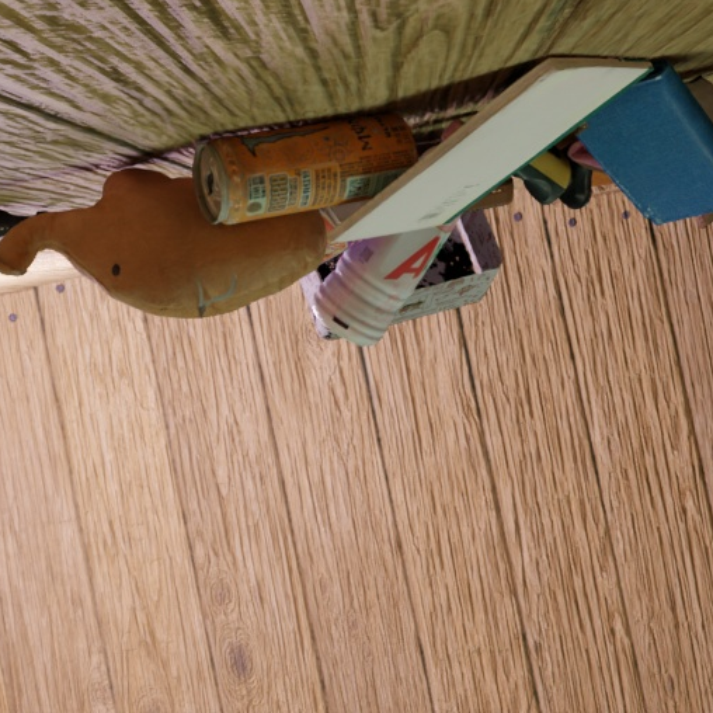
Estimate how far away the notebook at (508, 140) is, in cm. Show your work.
Endpoints: (328, 236), (649, 62)
Real span ≈ 25.0 cm
Apparent span = √((649 - 328)² + (236 - 62)²) = 365 px
Focal length ≈ 1290 px
Distance from the camera = focal length · real span / apparent span = 1290 · 25.0 / 365 = 88.4 cm
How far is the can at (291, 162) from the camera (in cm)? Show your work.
Endpoints: (194, 186), (416, 147)
Real span ≈ 15.2 cm
Apparent span = √((416 - 194)² + (186 - 147)²) = 225 px
Distance from the camera = focal length · real span / apparent span = 1290 · 15.2 / 225 = 87.1 cm
